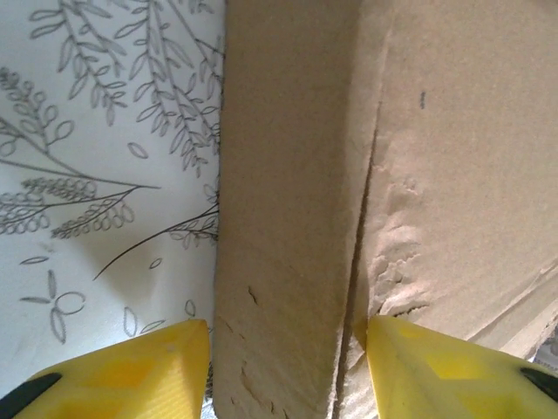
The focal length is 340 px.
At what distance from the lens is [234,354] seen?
0.398 ft

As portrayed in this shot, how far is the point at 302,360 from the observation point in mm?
97

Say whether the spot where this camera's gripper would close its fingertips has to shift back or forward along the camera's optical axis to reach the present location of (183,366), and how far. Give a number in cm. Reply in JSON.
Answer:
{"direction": "back", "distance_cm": 2.0}

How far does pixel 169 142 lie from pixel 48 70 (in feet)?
0.104

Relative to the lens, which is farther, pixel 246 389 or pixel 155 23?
pixel 246 389

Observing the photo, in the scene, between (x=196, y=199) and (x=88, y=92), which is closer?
(x=88, y=92)

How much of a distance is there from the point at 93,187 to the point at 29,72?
2.8 cm

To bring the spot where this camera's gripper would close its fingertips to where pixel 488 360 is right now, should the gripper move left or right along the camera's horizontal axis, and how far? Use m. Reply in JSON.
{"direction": "right", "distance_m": 0.039}

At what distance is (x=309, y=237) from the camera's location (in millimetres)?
90

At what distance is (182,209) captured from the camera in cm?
10.3

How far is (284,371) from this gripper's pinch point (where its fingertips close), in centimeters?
1.8

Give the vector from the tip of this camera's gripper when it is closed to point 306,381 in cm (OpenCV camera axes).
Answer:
(0.5, 1.5, 0.4)

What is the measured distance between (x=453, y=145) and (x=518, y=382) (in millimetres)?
77

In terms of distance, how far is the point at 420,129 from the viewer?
0.319 ft

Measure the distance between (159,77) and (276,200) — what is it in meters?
0.045

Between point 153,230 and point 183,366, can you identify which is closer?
point 183,366

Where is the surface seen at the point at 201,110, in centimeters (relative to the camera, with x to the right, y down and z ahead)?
(-2.3, -2.9, 9.9)

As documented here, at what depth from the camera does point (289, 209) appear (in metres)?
0.093

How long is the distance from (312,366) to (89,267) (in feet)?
0.219

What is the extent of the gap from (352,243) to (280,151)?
3.1 cm

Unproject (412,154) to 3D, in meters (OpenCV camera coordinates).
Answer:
(0.038, -0.016, 0.098)

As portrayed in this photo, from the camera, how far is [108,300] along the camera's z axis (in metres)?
0.096

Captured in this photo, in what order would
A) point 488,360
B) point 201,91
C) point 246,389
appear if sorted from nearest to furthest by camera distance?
1. point 488,360
2. point 201,91
3. point 246,389

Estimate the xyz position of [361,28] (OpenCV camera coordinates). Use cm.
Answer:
(1.7, -3.9, 7.3)

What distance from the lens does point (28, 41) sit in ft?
0.233

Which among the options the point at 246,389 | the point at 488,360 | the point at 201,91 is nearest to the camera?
the point at 488,360

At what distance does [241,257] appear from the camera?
0.110 m
